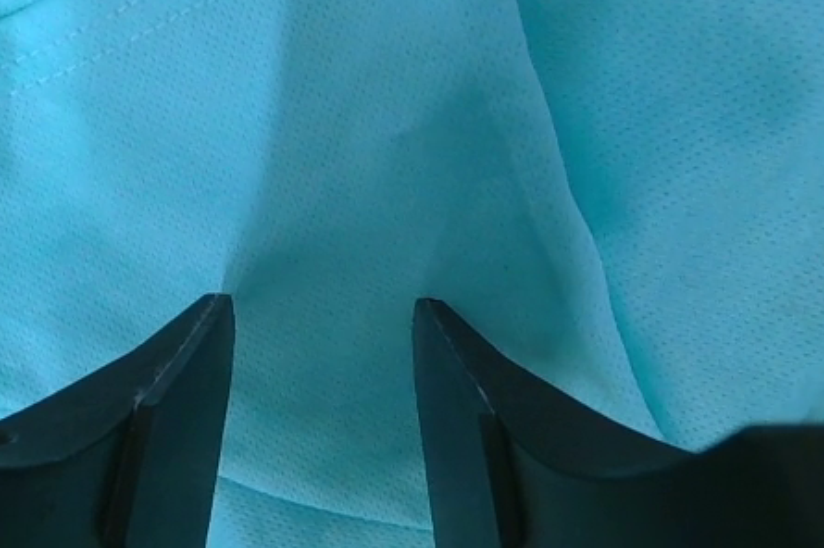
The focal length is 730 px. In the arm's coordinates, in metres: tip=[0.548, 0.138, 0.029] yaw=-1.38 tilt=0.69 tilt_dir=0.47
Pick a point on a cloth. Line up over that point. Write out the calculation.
Cloth: pixel (60, 95)
Spot straight below the gripper: (318, 312)
Error right in the image ≈ -0.054 m
Error up in the image ≈ 0.043 m
Image right, in the arm's axes = (cos(yaw), sin(yaw)) = (cos(-1.38), sin(-1.38)) = (0.190, -0.982)
Image up, in the arm's axes = (-sin(yaw), cos(yaw)) = (0.982, 0.190)
Move = error right * image right + error up * image up = -0.054 * (0.190, -0.982) + 0.043 * (0.982, 0.190) = (0.032, 0.061) m
Goal = tip + move = (0.548, 0.138) + (0.032, 0.061) = (0.580, 0.199) m
Length of the move = sqrt(0.032^2 + 0.061^2) = 0.069 m
Lined up already (within 0.02 m)? 0.069 >= 0.02, so no
